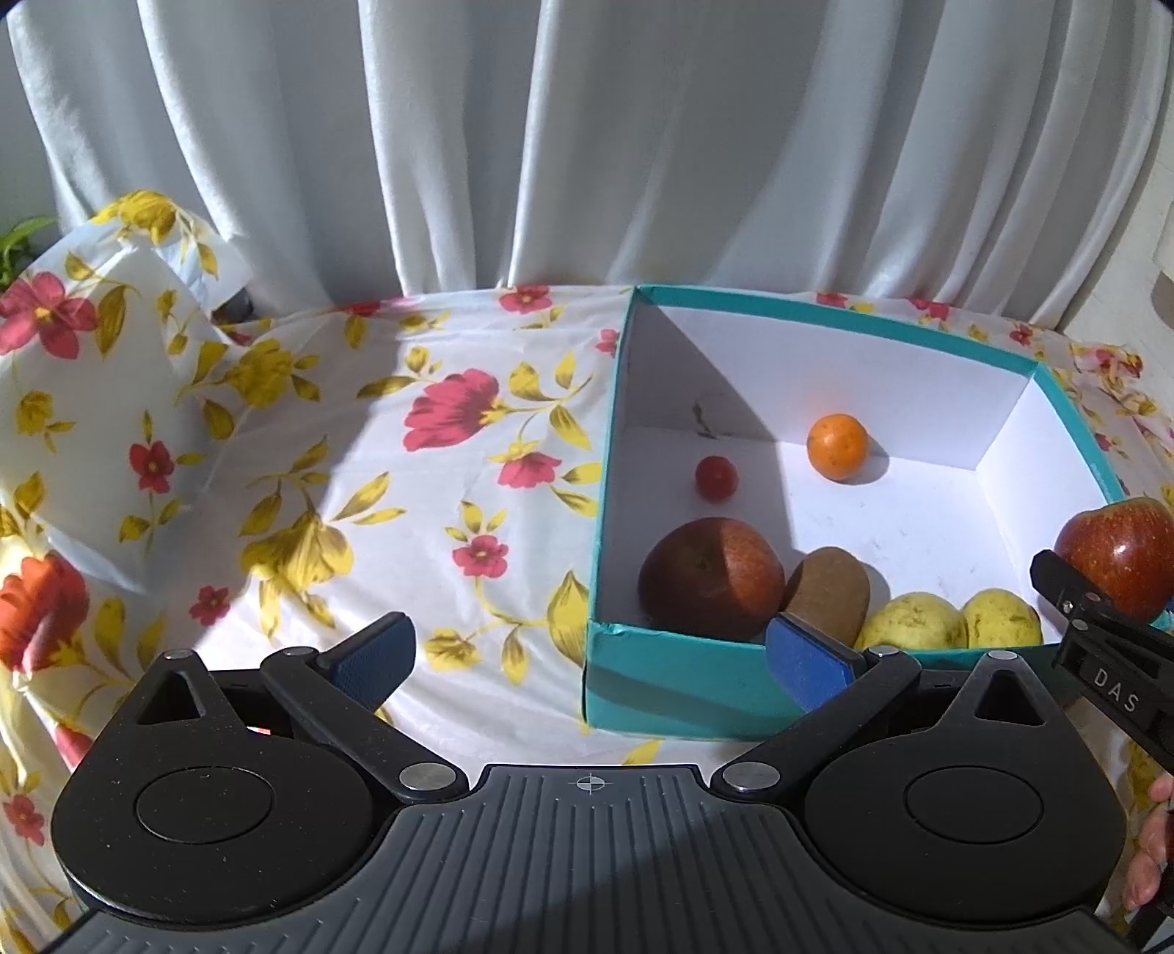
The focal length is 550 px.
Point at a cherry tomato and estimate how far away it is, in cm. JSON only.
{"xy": [716, 478], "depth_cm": 32.0}
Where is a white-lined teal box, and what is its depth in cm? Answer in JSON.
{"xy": [610, 470], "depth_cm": 20.3}
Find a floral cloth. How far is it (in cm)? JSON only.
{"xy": [367, 456], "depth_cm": 35.3}
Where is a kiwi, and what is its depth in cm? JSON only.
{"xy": [830, 591], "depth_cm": 24.7}
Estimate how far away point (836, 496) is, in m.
0.334
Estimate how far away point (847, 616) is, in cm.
23.8
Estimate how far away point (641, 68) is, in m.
0.318
